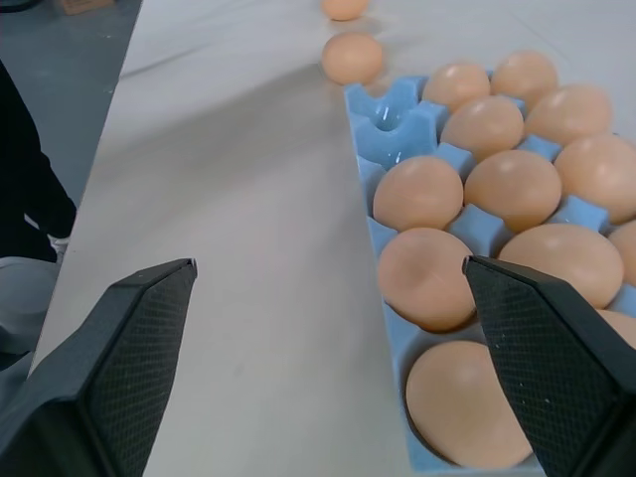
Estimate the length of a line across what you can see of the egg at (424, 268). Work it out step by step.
Real size ~ 4.0 cm
Endpoints: (421, 228), (429, 330)
Size in pixels = sqrt((429 - 421)**2 + (330 - 228)**2) = 102 px
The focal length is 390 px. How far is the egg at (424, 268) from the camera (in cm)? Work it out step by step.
Depth = focal length * real size / size in pixels = 390 * 4.0 / 102 = 15.3 cm
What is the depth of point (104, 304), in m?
0.071
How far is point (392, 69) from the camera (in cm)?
34.1
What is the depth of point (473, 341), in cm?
14.3
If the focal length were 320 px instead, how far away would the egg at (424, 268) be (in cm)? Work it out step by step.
Depth = focal length * real size / size in pixels = 320 * 4.0 / 102 = 12.5 cm
